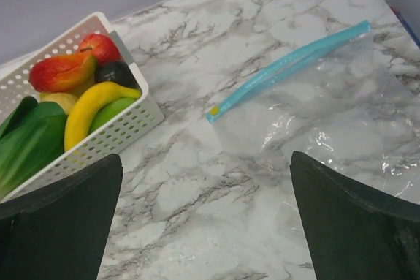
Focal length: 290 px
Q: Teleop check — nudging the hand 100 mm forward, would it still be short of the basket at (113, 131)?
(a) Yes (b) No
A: a
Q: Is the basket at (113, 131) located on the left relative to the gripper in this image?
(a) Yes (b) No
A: a
